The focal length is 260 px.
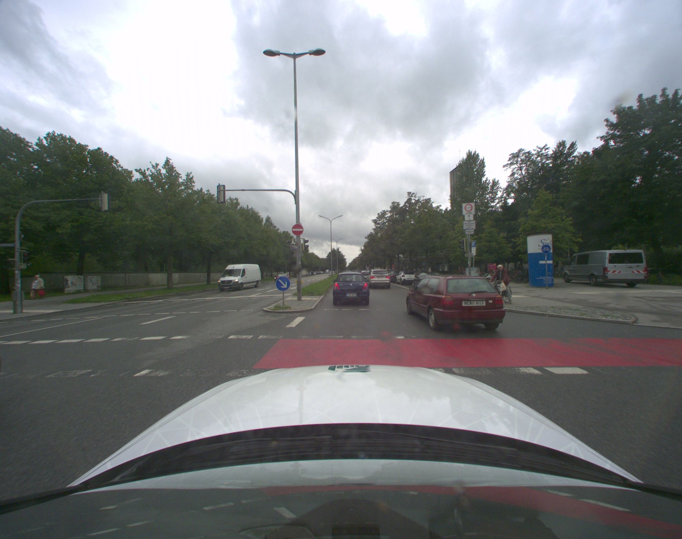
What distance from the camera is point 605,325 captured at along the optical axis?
677 centimetres

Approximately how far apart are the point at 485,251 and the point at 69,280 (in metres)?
43.7

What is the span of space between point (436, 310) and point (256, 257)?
45.7m

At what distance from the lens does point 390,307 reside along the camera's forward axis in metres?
10.7

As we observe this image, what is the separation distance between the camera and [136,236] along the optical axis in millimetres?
22287

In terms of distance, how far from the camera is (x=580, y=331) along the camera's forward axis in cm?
607

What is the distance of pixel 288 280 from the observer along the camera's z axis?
1008 centimetres

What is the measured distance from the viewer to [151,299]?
19348mm

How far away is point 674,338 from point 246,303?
14.2 metres

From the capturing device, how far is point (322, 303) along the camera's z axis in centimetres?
1254

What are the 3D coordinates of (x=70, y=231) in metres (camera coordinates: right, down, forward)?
(-22.47, -2.91, 20.85)

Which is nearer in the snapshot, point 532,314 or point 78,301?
point 532,314

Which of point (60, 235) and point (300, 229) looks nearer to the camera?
point (300, 229)

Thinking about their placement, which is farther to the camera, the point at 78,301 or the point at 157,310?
the point at 78,301

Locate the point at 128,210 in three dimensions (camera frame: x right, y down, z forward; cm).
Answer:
(-1890, -494, 2221)

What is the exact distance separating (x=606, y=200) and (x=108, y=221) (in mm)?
41489

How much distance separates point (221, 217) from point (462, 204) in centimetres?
2831

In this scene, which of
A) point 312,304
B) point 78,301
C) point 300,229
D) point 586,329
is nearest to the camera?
point 586,329

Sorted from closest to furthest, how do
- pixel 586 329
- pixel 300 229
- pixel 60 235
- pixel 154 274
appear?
1. pixel 586 329
2. pixel 300 229
3. pixel 60 235
4. pixel 154 274

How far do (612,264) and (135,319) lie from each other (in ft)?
80.7

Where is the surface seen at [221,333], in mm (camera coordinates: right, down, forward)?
(-3076, 1599, 6340)

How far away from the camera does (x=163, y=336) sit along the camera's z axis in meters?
6.28

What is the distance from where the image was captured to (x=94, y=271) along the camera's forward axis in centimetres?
3227
